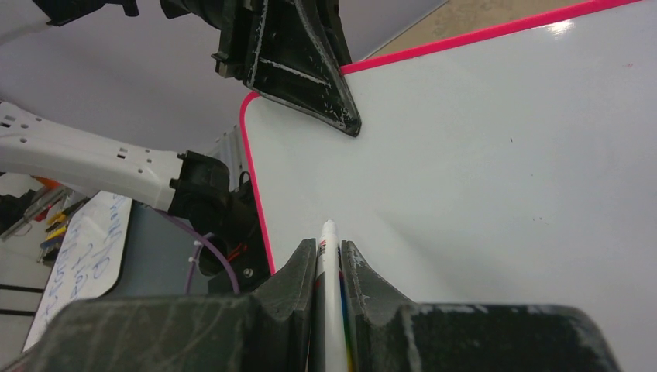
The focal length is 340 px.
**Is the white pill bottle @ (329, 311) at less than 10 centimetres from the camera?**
Not in the image.

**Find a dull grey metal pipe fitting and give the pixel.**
Not found.

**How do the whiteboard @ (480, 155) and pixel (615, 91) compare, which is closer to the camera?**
Pixel (615, 91).

